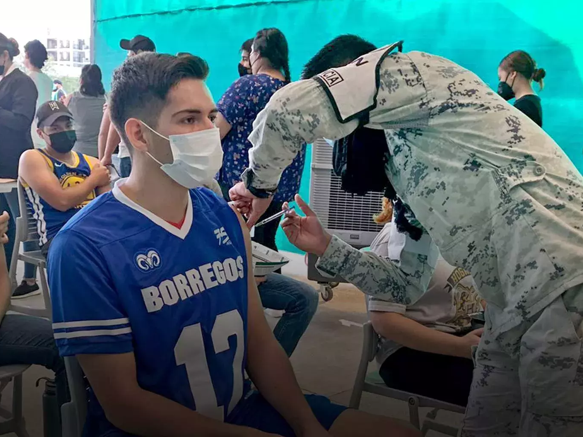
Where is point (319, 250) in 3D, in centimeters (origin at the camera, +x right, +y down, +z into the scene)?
(6, 7, 144)

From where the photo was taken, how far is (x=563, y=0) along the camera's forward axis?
3.51 meters

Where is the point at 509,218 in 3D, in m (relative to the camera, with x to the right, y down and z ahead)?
(0.38, 0.00, 1.13)

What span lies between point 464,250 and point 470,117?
0.80 ft

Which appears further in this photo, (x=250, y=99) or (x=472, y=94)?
(x=250, y=99)

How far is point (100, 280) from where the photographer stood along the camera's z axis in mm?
1162

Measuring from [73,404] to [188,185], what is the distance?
51cm

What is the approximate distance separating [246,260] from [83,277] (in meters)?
0.37

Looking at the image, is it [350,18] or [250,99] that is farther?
[350,18]

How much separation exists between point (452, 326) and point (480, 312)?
12cm

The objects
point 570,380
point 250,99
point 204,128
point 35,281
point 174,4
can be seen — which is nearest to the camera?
point 570,380

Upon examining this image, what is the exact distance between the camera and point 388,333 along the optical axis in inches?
69.1

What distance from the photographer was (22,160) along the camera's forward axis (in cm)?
279

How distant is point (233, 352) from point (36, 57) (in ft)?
12.5

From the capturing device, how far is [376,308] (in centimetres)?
178

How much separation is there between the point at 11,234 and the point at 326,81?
10.7 feet

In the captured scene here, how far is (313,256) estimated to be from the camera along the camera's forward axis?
280cm

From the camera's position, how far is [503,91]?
3.26 metres

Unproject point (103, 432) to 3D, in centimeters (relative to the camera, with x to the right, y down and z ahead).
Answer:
(-37, 42, 122)

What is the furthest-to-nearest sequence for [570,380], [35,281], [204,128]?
[35,281], [204,128], [570,380]

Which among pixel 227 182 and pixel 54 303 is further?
pixel 227 182

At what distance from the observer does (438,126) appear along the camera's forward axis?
117 cm

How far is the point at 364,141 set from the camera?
4.24ft
